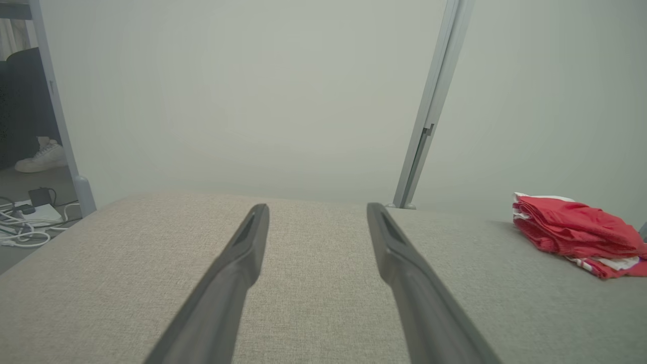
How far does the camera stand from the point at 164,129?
0.658m

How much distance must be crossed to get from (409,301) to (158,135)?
782mm

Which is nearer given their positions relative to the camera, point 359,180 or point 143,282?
point 143,282

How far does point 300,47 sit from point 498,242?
58.9 centimetres

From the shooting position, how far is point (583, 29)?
0.606 meters

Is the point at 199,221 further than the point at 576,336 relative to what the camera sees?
Yes

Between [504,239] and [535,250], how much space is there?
0.152ft

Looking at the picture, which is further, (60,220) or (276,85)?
(60,220)

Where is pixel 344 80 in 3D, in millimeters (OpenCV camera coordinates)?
(56, -290, 638)

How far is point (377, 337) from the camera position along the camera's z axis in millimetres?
220

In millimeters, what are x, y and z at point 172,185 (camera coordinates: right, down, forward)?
(-446, -21, 727)

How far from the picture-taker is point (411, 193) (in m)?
0.805

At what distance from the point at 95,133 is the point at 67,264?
564 millimetres

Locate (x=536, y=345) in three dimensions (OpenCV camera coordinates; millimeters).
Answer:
(208, 149, 228)

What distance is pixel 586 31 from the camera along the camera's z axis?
0.608m

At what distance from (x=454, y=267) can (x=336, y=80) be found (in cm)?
51.9

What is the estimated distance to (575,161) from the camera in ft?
2.559

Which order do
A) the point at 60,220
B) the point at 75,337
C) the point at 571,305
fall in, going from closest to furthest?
1. the point at 75,337
2. the point at 571,305
3. the point at 60,220

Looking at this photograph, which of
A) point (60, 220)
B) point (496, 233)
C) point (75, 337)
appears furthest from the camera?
point (60, 220)

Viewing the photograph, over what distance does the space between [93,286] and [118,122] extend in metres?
0.584

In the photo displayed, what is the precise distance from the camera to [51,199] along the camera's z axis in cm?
99.7

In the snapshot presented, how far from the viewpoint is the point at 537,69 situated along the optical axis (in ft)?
2.138

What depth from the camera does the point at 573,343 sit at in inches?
9.21
